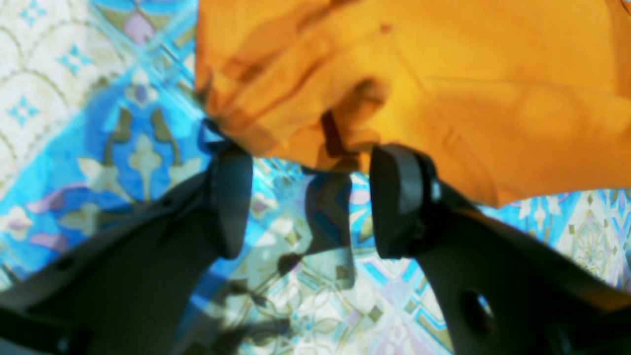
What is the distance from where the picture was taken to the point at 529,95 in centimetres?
16.9

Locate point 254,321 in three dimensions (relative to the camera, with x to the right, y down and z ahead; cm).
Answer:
(-3.1, 6.7, 12.6)

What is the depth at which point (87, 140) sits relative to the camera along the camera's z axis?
0.105 meters

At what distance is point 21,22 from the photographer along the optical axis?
101mm

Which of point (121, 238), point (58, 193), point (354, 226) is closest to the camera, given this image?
point (121, 238)

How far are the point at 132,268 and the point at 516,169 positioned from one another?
20.1 cm

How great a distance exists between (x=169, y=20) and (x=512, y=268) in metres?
0.148

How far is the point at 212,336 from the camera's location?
0.393 feet

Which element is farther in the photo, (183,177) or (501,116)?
(501,116)

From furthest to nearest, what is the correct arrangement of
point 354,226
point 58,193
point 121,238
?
point 354,226 > point 58,193 > point 121,238

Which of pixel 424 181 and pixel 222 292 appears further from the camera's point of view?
pixel 222 292

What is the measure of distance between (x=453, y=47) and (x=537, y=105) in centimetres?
7.4

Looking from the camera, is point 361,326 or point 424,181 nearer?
point 424,181

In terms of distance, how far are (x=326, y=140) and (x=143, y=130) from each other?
0.257ft

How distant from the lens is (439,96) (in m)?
0.141

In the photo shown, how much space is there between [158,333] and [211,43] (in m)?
0.111

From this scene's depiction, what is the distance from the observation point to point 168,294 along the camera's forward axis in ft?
0.245

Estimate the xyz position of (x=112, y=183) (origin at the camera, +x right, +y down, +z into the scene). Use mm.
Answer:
(-84, 1, 107)

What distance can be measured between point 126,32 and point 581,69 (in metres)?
0.292

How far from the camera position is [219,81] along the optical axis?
0.382 feet

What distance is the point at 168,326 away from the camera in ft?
0.250

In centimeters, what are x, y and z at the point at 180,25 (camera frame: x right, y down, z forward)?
(-6.0, -6.7, 11.4)

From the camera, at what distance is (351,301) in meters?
0.141
